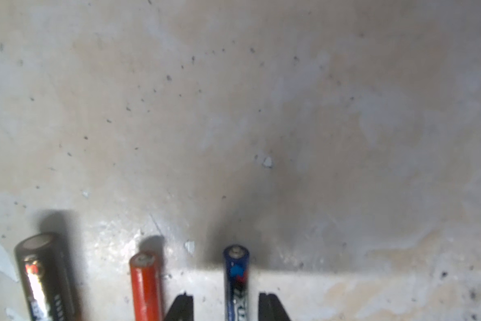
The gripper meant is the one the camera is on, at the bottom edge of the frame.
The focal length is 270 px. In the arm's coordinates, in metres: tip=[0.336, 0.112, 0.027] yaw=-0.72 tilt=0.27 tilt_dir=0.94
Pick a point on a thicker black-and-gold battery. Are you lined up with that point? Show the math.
Thicker black-and-gold battery: pixel (49, 303)
Spot straight below the gripper: (226, 299)
Gap right in the image ≈ -0.063 m
Gap up in the image ≈ 0.001 m
Image right, in the arm's axes = (cos(yaw), sin(yaw)) = (cos(-0.72), sin(-0.72)) = (0.752, -0.659)
Image up, in the arm's axes = (-sin(yaw), cos(yaw)) = (0.659, 0.752)
Move = gap right × image right + gap up × image up = -0.063 × (0.752, -0.659) + 0.001 × (0.659, 0.752) = (-0.047, 0.042) m
Target = tip + move = (0.336, 0.112) + (-0.047, 0.042) = (0.289, 0.154) m
Length of the move = √((-0.047)² + 0.042²) = 0.063 m
Lined up (within 0.02 m)? 0.063 ≥ 0.02, so no
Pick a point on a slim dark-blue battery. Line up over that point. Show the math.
Slim dark-blue battery: pixel (235, 303)
Spot straight below the gripper: (226, 299)
Gap right in the image ≈ 0.004 m
Gap up in the image ≈ -0.002 m
Image right, in the arm's axes = (cos(yaw), sin(yaw)) = (cos(-0.72), sin(-0.72)) = (0.752, -0.659)
Image up, in the arm's axes = (-sin(yaw), cos(yaw)) = (0.659, 0.752)
Move = gap right × image right + gap up × image up = 0.004 × (0.752, -0.659) + (-0.002) × (0.659, 0.752) = (0.002, -0.004) m
Target = tip + move = (0.336, 0.112) + (0.002, -0.004) = (0.338, 0.108) m
Length of the move = √(0.002² + (-0.004)²) = 0.004 m
Lined up already (within 0.02 m)? 0.004 < 0.02, so yes
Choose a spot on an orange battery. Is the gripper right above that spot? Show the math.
Orange battery: pixel (145, 286)
Spot straight below the gripper: (226, 299)
Gap right in the image ≈ -0.029 m
Gap up in the image ≈ 0.005 m
Image right, in the arm's axes = (cos(yaw), sin(yaw)) = (cos(-0.72), sin(-0.72)) = (0.752, -0.659)
Image up, in the arm's axes = (-sin(yaw), cos(yaw)) = (0.659, 0.752)
Move = gap right × image right + gap up × image up = -0.029 × (0.752, -0.659) + 0.005 × (0.659, 0.752) = (-0.019, 0.023) m
Target = tip + move = (0.336, 0.112) + (-0.019, 0.023) = (0.317, 0.135) m
Length of the move = √((-0.019)² + 0.023²) = 0.030 m
Lined up (within 0.02 m)? 0.030 ≥ 0.02, so no
